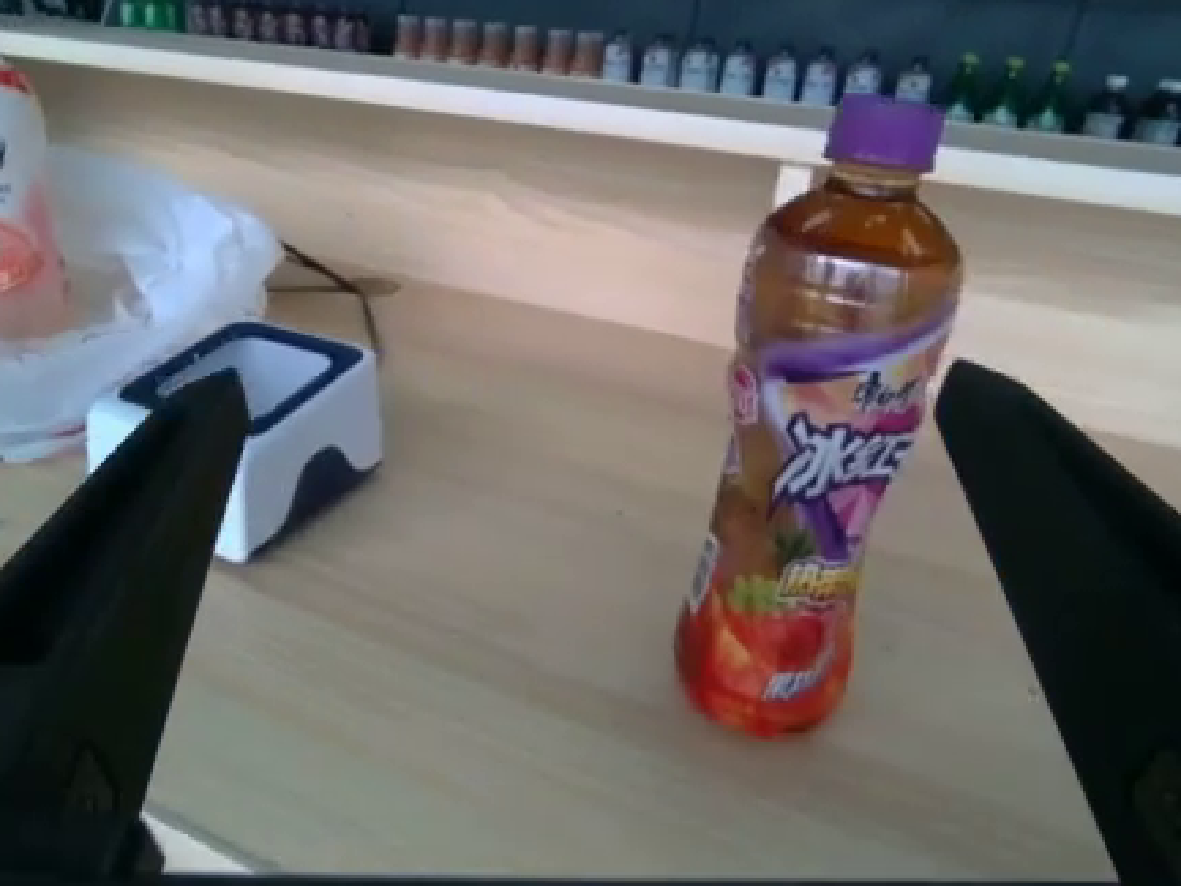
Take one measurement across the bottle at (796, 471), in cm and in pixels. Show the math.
True size ≈ 21.1 cm
Edge pixels: (724, 720), (903, 102)
Apparent size = √((903 − 724)² + (720 − 102)²) = 643 px
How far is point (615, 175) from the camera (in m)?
0.655
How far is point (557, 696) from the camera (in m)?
0.341
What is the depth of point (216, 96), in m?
0.787
